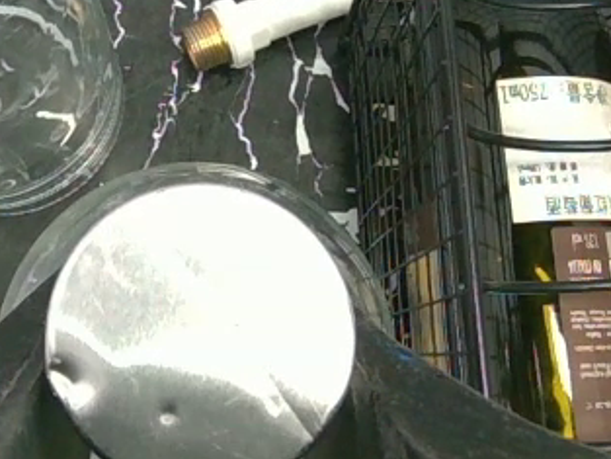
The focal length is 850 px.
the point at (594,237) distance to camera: 26.2 cm.
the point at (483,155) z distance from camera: 26.6 cm.
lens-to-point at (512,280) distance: 26.1 cm.
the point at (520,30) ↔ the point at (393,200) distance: 7.0 cm.
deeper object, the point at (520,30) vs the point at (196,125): The point at (196,125).
